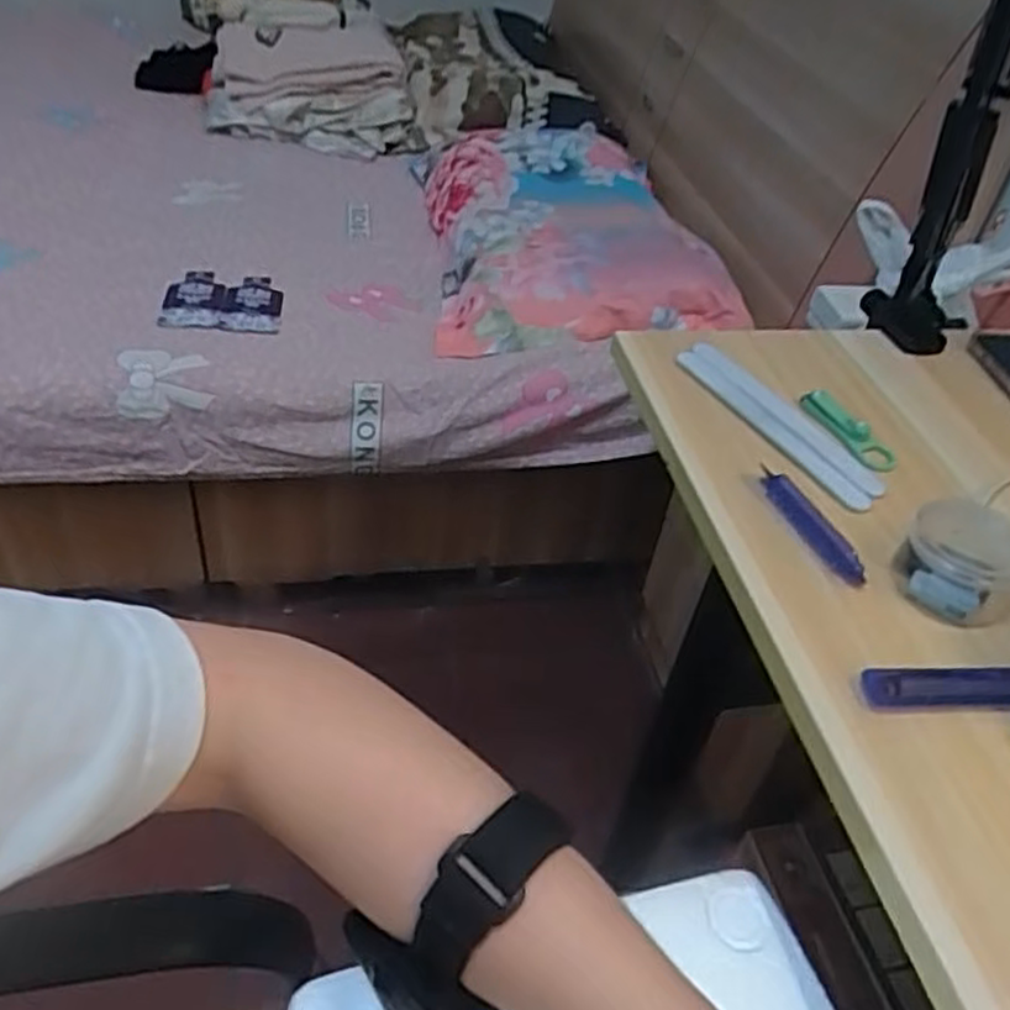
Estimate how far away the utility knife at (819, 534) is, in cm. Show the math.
Edges: (762, 467), (865, 581)
Real span across the view: about 8.7 cm
Span in pixels = sqrt((865 - 762)^2 + (581 - 467)^2) = 154 px
Focal length: about 870 px
Distance = focal length * real span / span in pixels = 870 * 8.7 / 154 = 49.1 cm
